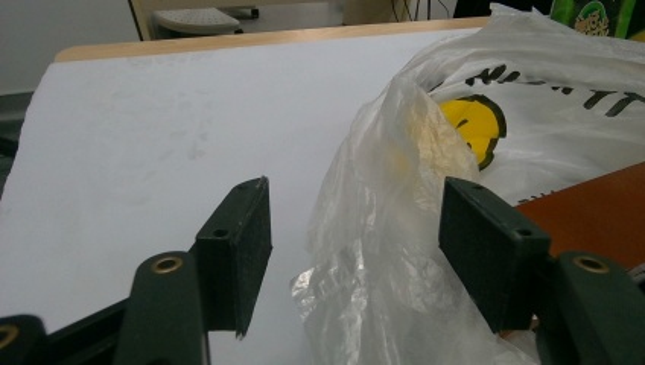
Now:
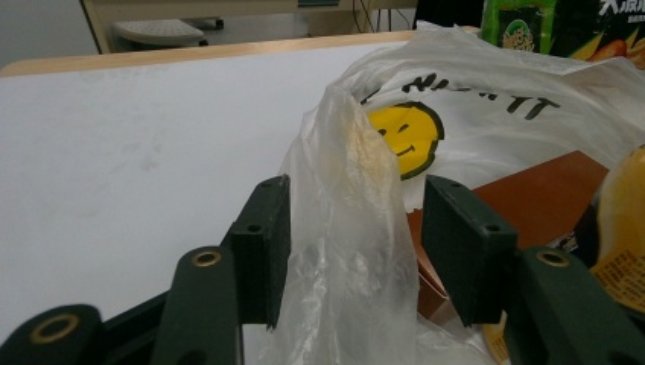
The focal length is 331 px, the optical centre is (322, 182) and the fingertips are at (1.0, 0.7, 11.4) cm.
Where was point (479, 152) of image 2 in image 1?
[545, 152]
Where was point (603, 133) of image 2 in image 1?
out of view
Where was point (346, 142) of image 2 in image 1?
[418, 138]
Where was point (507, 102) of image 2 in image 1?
[584, 97]
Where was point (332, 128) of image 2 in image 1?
[400, 123]
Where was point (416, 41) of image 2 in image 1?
[489, 28]
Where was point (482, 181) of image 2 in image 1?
[549, 184]
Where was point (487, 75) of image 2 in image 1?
[566, 66]
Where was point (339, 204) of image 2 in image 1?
[409, 207]
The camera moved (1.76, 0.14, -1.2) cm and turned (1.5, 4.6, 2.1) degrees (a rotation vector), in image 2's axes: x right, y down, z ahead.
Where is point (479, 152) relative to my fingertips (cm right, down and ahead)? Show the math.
Same point in image 1: (545, 152)
Lens distortion: small
Corrected for the turn = (545, 152) rotated by (-1.5, -4.6, -2.1) degrees = (507, 155)
Parallax in x = 507 - 479 = 28 px
Pixels from centre = 507 - 322 = 185 px
Depth = (focal length · move right - pixels from centre · move ahead) / parallax = (331 · 1.76 - 185 · (-1.2)) / 28 = (582.56 - (-222)) / 28 = 804.56 / 28 = 28.7 cm
Right of the camera = (x - centre x) · depth / focal length = (479 - 322) · 28.7 / 331 = 13.6 cm
Down from the camera = (y - centre y) · depth / focal length = (152 - 182) · 28.7 / 331 = -2.6 cm
Offset = (right, down, depth) - fingertips = (13.6, -2.6, 28.7) - (1.0, 0.7, 11.4) = (12.6, -3.3, 17.3) cm
Between the fingers? no
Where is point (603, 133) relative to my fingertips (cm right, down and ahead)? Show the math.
Same point in image 1: out of view, so can't triangulate
Depth by eye ≈ 23.4 cm
Right of the camera ≈ 20.0 cm
Down from the camera ≈ -3.6 cm
Offset = (right, down, depth) - fingertips = (20.0, -3.6, 23.4) - (1.0, 0.7, 11.4) = (19.0, -4.3, 12.0) cm
Between the fingers? no
